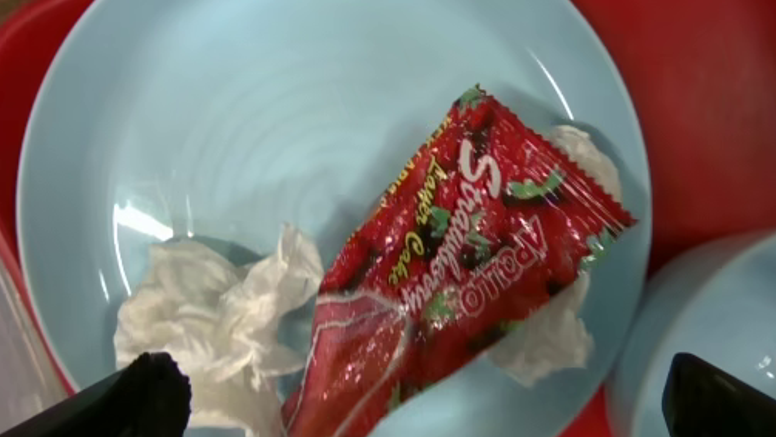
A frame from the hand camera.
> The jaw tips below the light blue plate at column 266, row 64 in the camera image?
yes
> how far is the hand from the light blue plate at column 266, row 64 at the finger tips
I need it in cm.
11.2 cm
